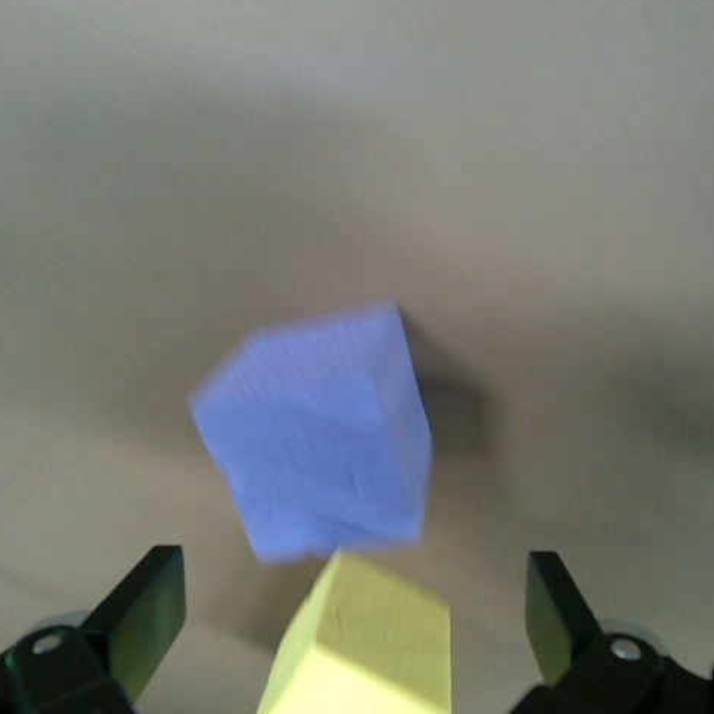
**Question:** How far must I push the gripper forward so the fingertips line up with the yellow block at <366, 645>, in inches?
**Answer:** 2.2in

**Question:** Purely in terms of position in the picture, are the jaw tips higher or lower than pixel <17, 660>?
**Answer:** Higher

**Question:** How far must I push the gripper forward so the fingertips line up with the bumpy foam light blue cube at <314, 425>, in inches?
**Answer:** 0.4in

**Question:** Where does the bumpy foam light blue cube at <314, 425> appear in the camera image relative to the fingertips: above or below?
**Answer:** Above

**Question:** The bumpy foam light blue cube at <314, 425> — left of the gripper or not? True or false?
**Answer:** True

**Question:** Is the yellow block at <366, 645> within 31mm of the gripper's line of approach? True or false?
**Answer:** False

